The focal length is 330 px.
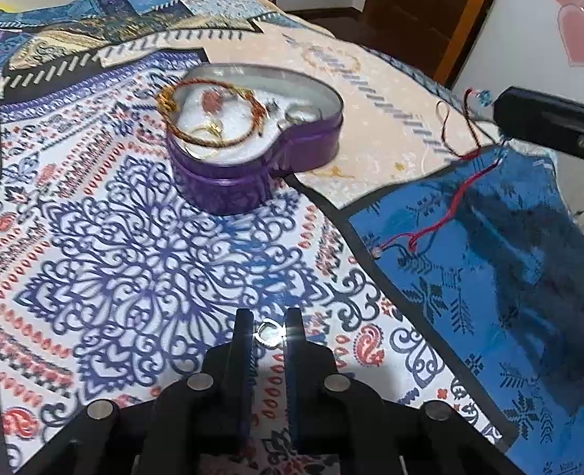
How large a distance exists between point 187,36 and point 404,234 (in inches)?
9.17

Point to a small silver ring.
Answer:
(269, 333)

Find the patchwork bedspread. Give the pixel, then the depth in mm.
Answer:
(142, 262), 135 mm

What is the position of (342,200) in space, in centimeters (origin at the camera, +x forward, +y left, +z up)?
(16.5, -2.6, 1.9)

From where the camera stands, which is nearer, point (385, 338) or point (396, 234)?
point (385, 338)

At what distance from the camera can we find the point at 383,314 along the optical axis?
0.137 metres

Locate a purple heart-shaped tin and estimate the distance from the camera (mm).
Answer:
[254,176], 149 mm

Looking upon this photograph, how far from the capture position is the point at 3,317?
0.300 ft

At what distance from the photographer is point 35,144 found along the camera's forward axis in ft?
0.521

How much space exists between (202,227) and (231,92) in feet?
0.296

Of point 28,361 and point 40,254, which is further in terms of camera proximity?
point 40,254

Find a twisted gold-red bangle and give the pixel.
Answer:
[212,118]

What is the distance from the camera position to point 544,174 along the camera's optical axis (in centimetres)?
18.7

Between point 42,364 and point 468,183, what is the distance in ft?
0.767

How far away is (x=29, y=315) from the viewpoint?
99mm

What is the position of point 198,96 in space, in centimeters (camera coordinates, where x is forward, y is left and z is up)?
(17.7, 5.5, 8.4)

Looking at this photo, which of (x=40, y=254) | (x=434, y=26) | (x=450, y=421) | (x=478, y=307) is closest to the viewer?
(x=450, y=421)

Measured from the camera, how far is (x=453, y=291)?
0.476ft

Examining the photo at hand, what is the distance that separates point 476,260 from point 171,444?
161 millimetres

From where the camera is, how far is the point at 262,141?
15.8 centimetres

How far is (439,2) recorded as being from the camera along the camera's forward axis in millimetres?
1311
